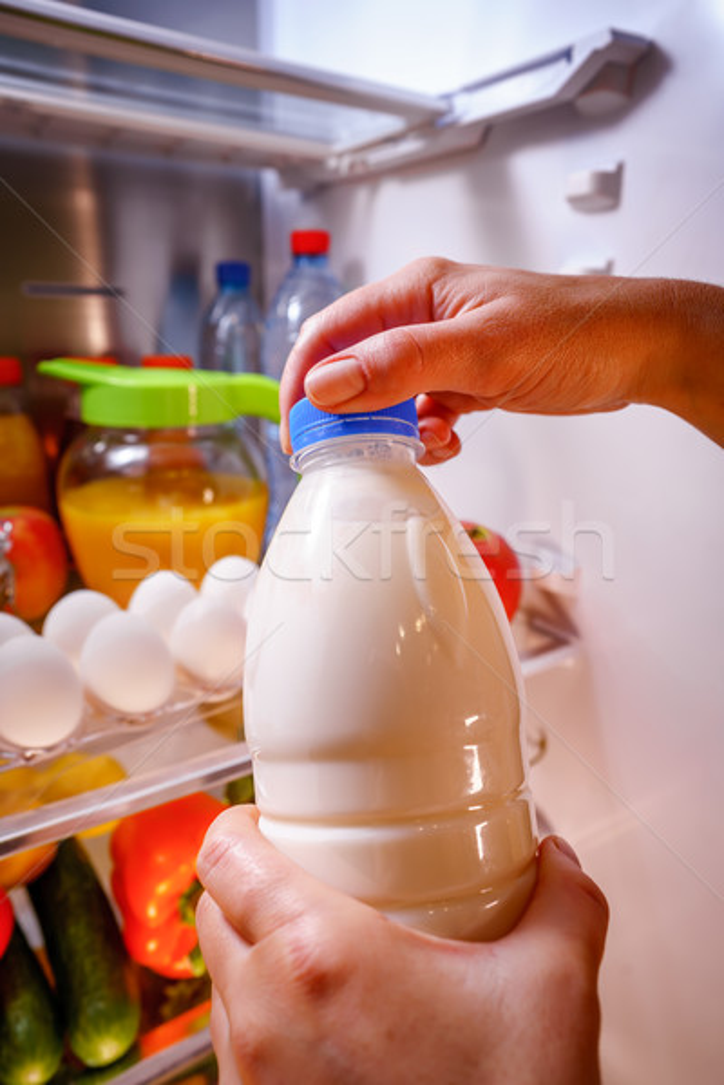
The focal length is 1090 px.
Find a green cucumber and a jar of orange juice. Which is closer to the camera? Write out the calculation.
Green cucumber: at (87, 959), depth ≈ 57.9 cm
Jar of orange juice: at (161, 472), depth ≈ 68.2 cm
Comparison: 57.9 < 68.2
Answer: green cucumber
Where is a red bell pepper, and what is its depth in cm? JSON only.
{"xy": [161, 883], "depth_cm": 59.5}
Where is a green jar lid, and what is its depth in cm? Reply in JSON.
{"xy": [165, 395], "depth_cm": 64.2}
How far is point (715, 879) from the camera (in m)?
0.599
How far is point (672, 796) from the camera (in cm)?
61.7
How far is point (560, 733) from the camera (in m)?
0.688
